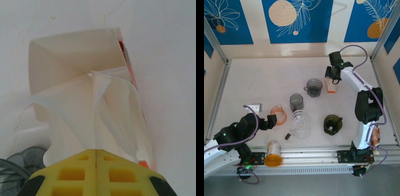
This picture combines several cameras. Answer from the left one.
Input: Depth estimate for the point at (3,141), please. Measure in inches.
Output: Somewhere near 9.0 inches.
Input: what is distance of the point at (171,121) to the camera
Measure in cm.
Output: 20.4 centimeters or so.
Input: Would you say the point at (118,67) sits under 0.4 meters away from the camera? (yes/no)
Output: Yes
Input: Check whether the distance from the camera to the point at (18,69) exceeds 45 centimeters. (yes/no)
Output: No
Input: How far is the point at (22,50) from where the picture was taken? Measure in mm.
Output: Close to 234 millimeters.
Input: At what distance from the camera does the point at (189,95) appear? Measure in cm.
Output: Estimated at 20.4 centimeters.
